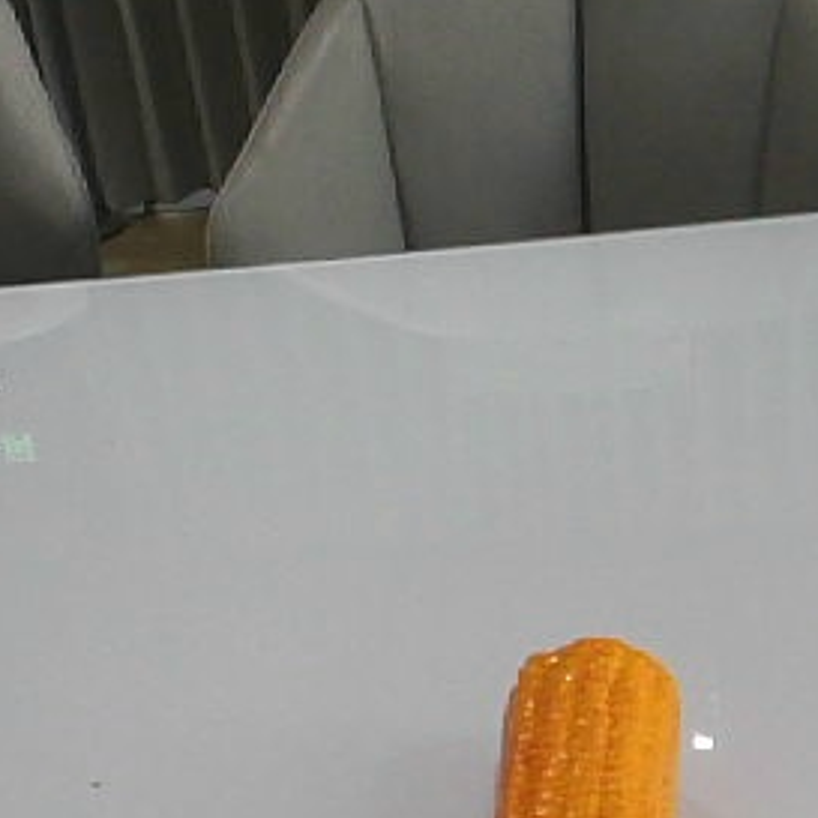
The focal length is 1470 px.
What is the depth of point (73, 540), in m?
0.589
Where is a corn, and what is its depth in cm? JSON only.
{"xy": [585, 789], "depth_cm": 33.9}
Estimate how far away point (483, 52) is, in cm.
101.7
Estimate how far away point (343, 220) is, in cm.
101.1
